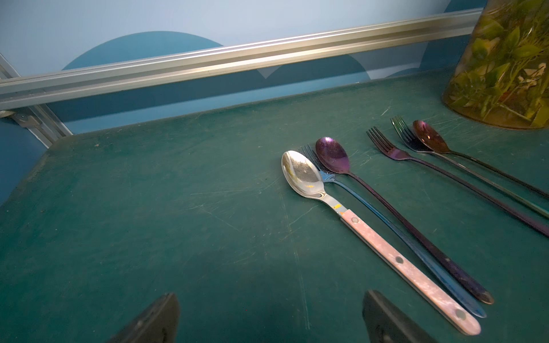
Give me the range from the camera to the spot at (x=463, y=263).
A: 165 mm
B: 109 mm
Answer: A
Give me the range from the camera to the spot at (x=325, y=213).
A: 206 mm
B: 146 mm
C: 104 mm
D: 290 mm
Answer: A
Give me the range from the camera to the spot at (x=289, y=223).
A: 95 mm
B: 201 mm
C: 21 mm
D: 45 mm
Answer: B
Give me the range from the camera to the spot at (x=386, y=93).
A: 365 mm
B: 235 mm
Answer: A
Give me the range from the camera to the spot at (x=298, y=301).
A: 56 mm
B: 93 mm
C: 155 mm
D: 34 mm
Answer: C
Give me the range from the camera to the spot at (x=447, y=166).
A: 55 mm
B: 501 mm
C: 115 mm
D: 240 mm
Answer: D
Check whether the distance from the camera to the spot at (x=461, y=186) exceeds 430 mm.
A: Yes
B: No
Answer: B
